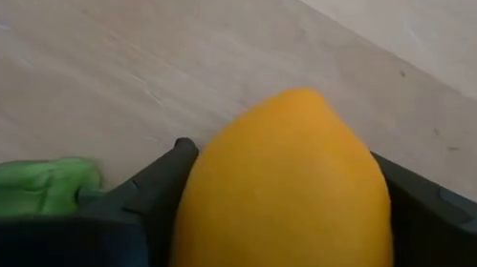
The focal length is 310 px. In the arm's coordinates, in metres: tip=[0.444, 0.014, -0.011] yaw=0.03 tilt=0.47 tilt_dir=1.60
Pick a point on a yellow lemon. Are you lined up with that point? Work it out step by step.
Yellow lemon: at (282, 187)
Spot straight below the gripper: (279, 155)
Offset right in the picture ≈ -0.003 m
Offset up in the picture ≈ -0.005 m
Picture right, in the arm's axes = (cos(yaw), sin(yaw)) = (cos(0.03), sin(0.03)) = (1.000, 0.030)
Picture up, in the arm's axes = (-sin(yaw), cos(yaw)) = (-0.030, 1.000)
Move = offset right · picture right + offset up · picture up = -0.003 · (1.000, 0.030) + (-0.005) · (-0.030, 1.000) = (-0.003, -0.005) m
Goal = tip + move = (0.444, 0.014) + (-0.003, -0.005) = (0.441, 0.009) m
Distance to move = √((-0.003)² + (-0.005)²) = 0.006 m
Lined up (within 0.02 m)? 0.006 < 0.02, so yes
